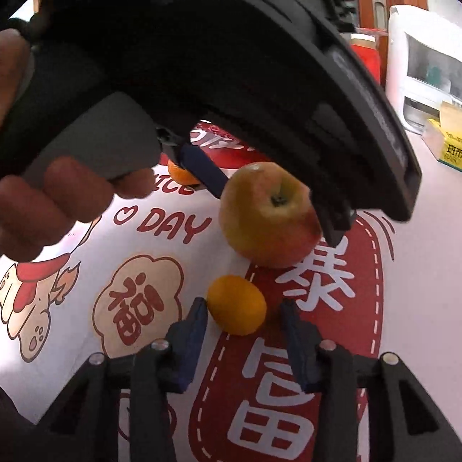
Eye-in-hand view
Compute the depth of the small orange fruit located at (237,304) in camera coordinates. Report lengths in cm.
Answer:
10.7
Set the gripper width for the small orange fruit located at (237,304): how wide is it (cm)?
Answer:
3.5
What's the depth of the apple located at (267,214) in this frame (cm)?
Answer:
11.4
